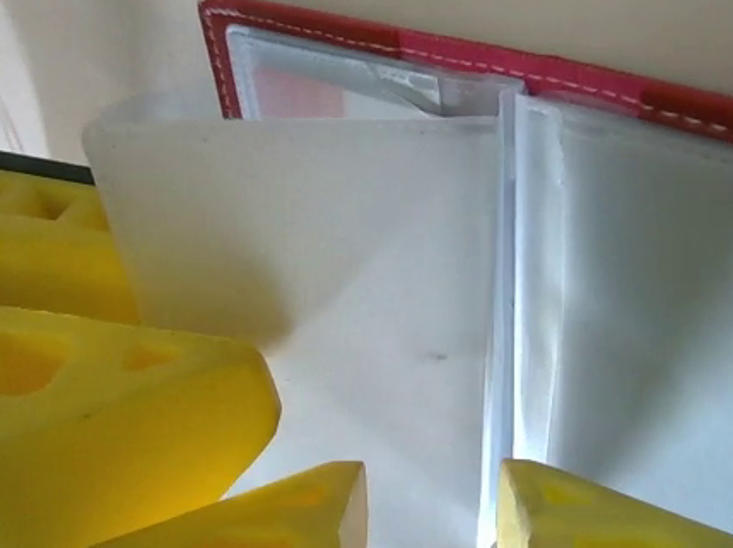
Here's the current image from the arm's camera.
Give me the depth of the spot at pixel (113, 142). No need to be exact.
Roughly 9 centimeters.
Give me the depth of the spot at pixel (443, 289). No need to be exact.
Roughly 10 centimeters.
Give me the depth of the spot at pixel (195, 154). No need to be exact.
Roughly 9 centimeters.
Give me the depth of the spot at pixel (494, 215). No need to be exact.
Roughly 9 centimeters.
